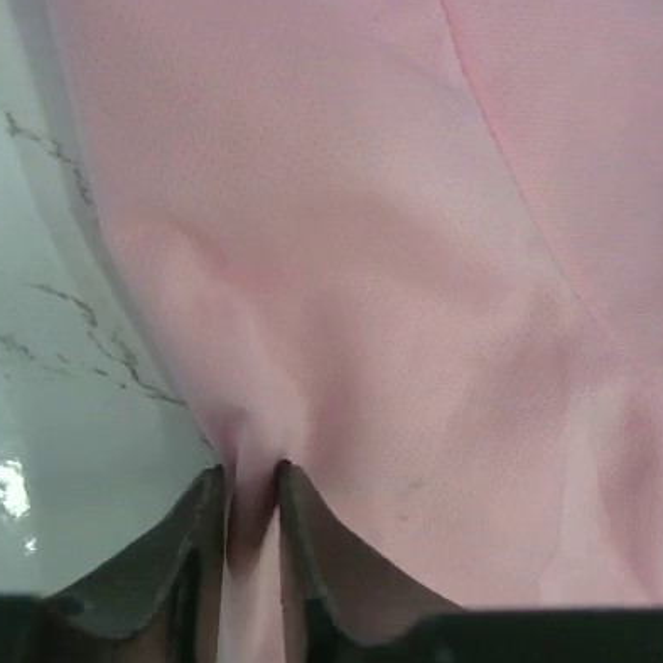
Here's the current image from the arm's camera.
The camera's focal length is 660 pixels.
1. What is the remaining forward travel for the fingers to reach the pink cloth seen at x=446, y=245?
Something like 3 centimeters.
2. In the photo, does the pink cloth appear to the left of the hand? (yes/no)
No
